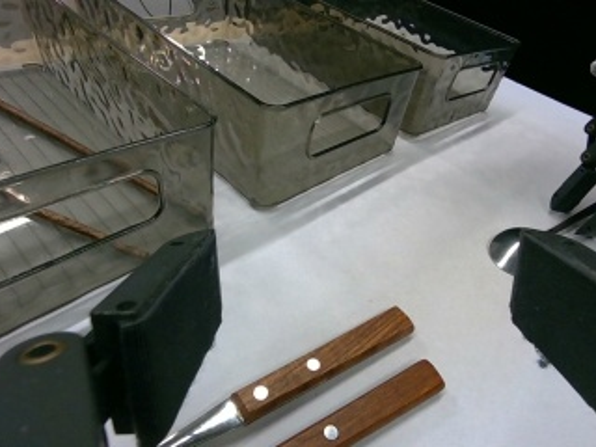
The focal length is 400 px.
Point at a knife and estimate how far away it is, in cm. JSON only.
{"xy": [341, 352], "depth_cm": 18.9}
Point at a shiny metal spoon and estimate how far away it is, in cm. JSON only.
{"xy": [503, 246], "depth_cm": 28.3}
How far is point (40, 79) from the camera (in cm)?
33.0
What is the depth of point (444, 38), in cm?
46.6
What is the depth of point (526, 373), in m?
0.21
